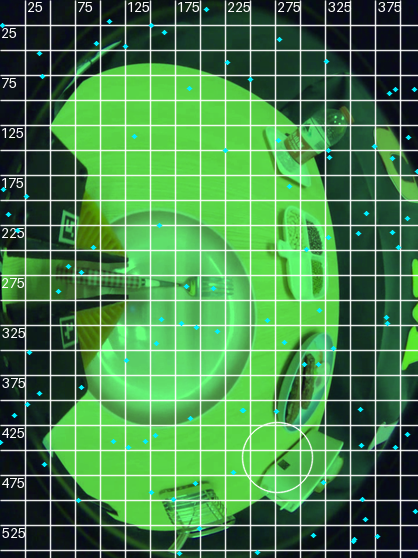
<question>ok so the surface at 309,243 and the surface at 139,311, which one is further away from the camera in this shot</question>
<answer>The surface at 309,243</answer>
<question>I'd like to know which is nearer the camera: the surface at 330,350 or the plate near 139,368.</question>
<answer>The plate near 139,368</answer>
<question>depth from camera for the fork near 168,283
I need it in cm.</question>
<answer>Around 17.4 centimetres</answer>
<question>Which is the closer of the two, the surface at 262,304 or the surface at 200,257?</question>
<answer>The surface at 200,257</answer>
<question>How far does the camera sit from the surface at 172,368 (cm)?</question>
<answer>Around 17.1 centimetres</answer>
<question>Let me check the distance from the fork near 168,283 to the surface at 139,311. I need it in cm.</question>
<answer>Around 4.1 centimetres</answer>
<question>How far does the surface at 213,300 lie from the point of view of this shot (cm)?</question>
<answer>Around 19.9 centimetres</answer>
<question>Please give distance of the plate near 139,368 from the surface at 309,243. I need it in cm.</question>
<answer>Around 35.5 centimetres</answer>
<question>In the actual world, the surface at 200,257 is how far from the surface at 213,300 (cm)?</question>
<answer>Around 4.8 centimetres</answer>
